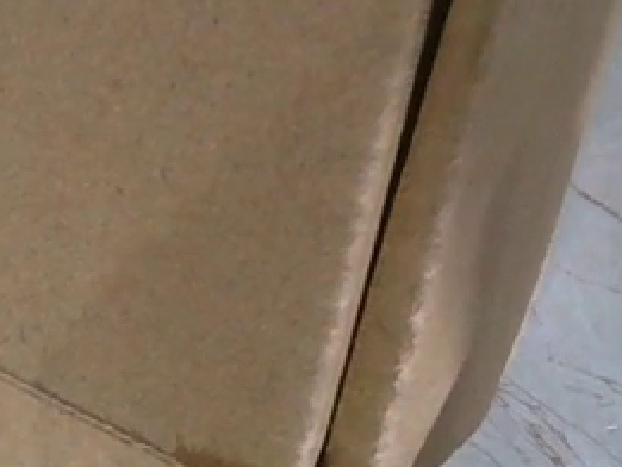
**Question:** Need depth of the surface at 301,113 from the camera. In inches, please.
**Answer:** approximately 2.4 in

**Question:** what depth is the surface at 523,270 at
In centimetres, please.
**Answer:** approximately 10.1 cm

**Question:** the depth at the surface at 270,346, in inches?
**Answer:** approximately 2.6 in

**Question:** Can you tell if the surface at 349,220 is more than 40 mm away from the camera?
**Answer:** yes

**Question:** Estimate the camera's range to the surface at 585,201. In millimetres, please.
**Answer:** approximately 115 mm

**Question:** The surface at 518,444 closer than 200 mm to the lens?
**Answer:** yes

